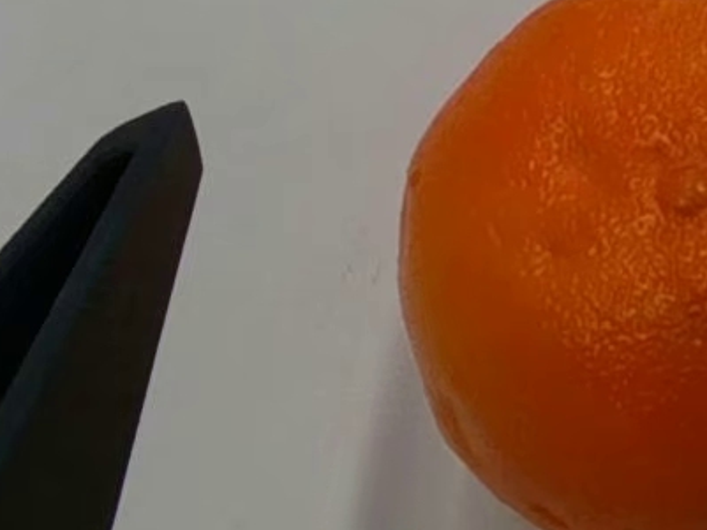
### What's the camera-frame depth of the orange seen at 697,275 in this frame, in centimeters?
10.8 centimeters

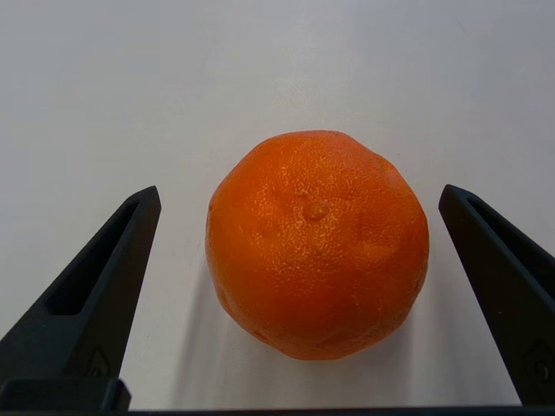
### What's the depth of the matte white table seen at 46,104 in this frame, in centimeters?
22.4 centimeters

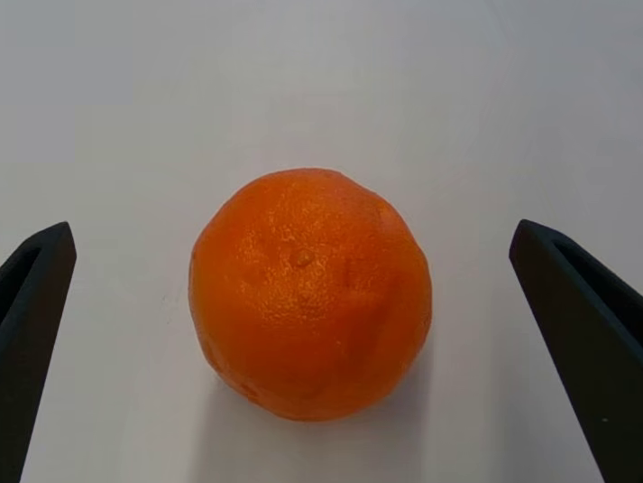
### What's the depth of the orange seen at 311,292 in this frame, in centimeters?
14.8 centimeters

